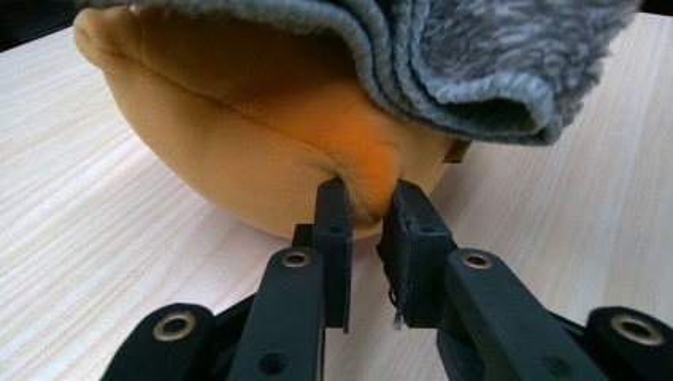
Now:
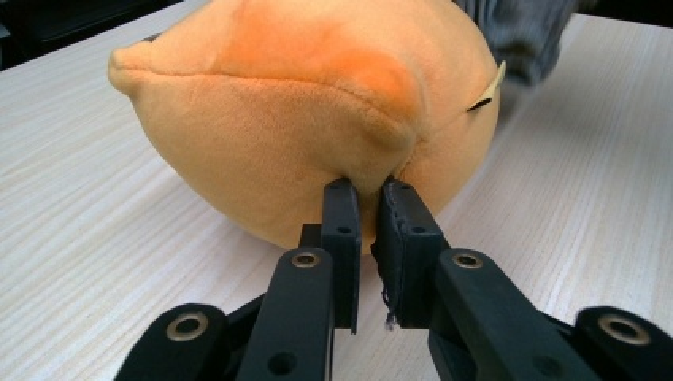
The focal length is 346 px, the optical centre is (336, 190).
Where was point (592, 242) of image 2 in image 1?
[552, 225]
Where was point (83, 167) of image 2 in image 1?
[38, 163]
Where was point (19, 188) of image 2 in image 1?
out of view
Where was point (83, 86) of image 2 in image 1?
[45, 81]
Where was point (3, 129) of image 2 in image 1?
out of view
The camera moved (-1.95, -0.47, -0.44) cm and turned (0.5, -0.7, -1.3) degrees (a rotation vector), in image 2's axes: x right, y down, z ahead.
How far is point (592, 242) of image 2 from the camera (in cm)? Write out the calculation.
Same point in image 1: (552, 225)
Lens distortion: small
Without the rotation = (552, 225) rotated by (-0.5, 0.7, 1.3) degrees = (557, 233)
Shift in x = 557 − 592 = -35 px
Pixels from centre = 557 − 336 = 221 px
Depth = (focal length × move right − pixels from centre × move ahead) / shift = (346 × (-1.95) − 221 × (-0.44)) / (-35) = (-674.7 − (-97.24)) / (-35) = -577.46 / (-35) = 16.5 cm
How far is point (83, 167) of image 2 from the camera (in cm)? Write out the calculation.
Same point in image 1: (38, 163)
Lens distortion: small
Without the rotation = (38, 163) rotated by (-0.5, 0.7, 1.3) degrees = (46, 160)
Shift in x = 46 − 83 = -37 px
Pixels from centre = 46 − 336 = -290 px
Depth = (focal length × move right − pixels from centre × move ahead) / shift = (346 × (-1.95) − (-290) × (-0.44)) / (-37) = (-674.7 − 127.6) / (-37) = -802.3 / (-37) = 21.7 cm
